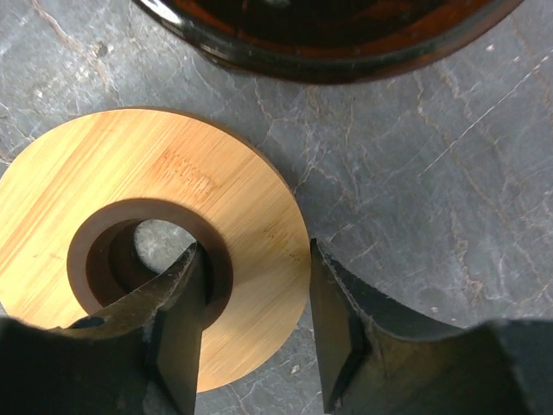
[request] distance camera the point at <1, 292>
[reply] The point at <1, 292> sits about 5.4 inches away.
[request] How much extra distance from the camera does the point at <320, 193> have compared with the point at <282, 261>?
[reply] 1.0 inches farther.
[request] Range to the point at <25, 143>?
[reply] That's 5.8 inches.
